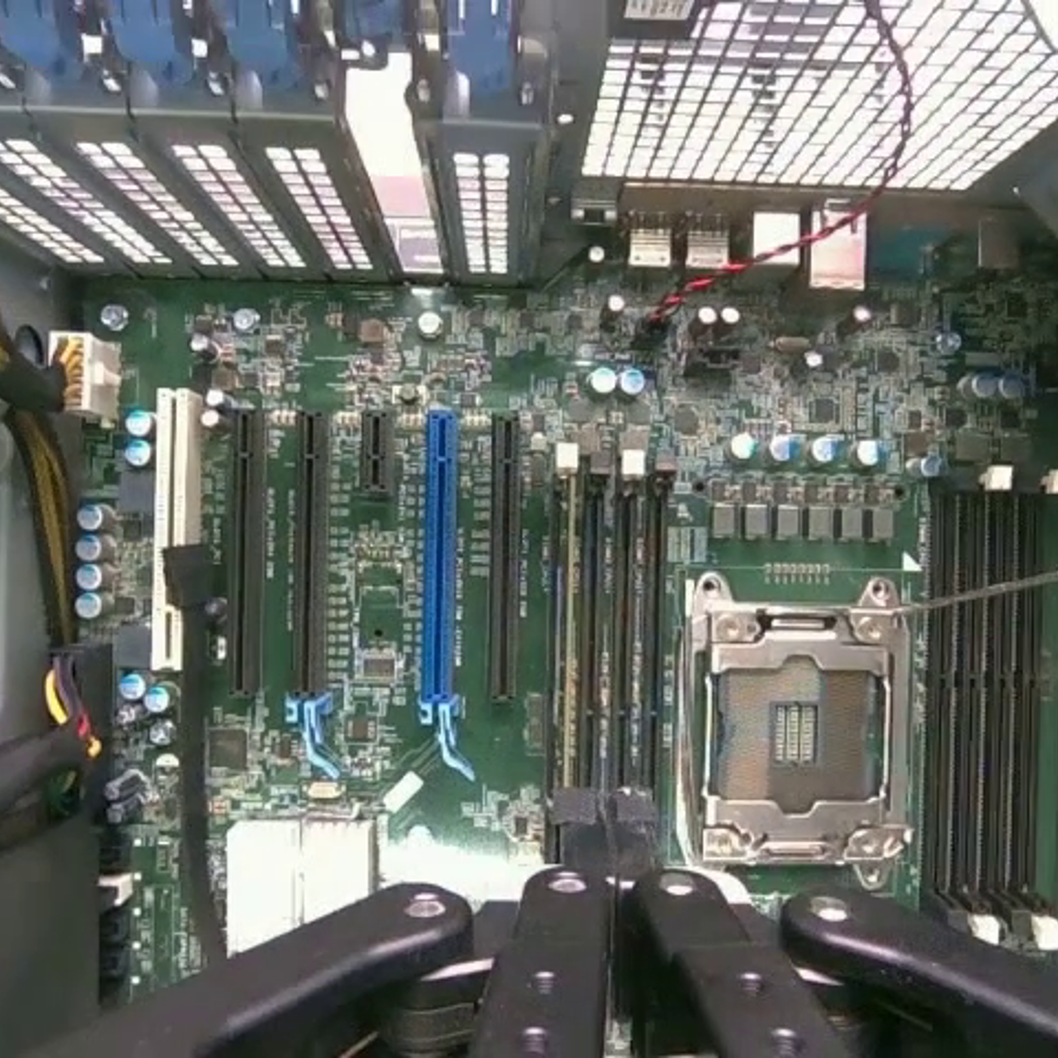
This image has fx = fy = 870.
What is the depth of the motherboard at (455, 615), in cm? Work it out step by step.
Real size ≈ 29.8 cm
Edges: (90, 637), (1001, 583)
Size in the image = √((1001 − 90)² + (637 − 583)²) = 913 px
Depth = focal length × real size ÷ size in the image = 870 × 29.8 ÷ 913 = 28.4 cm
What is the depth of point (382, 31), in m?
0.164
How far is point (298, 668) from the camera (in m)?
0.272
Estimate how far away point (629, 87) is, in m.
0.193
